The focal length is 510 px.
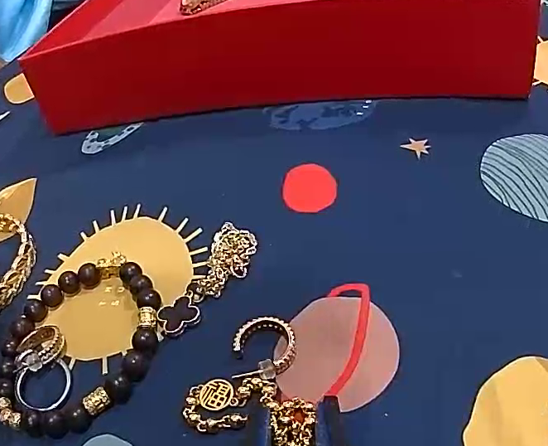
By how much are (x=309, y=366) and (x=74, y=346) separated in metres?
0.08

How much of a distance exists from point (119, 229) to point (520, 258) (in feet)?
0.47

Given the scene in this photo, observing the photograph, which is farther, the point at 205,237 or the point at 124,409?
the point at 205,237

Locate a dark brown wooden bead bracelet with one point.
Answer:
(81, 350)

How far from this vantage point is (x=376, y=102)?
0.716ft

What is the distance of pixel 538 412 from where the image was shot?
0.365ft

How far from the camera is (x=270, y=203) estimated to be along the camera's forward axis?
0.606ft

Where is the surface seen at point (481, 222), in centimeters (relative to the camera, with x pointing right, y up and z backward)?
(6.9, 0.1, -16.1)

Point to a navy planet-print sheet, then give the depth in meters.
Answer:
(458, 250), 0.154 meters

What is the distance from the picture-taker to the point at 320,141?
0.20 meters

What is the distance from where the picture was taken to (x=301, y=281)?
157 millimetres

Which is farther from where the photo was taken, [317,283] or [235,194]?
[235,194]

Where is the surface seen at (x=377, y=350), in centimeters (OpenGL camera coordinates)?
(2.8, -3.4, -13.5)

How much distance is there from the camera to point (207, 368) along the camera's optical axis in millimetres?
141

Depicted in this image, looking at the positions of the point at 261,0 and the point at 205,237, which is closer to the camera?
the point at 205,237

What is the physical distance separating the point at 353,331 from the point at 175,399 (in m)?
0.05

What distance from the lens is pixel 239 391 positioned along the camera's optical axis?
5.23 inches

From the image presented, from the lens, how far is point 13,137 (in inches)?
11.00

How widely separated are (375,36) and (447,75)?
35mm
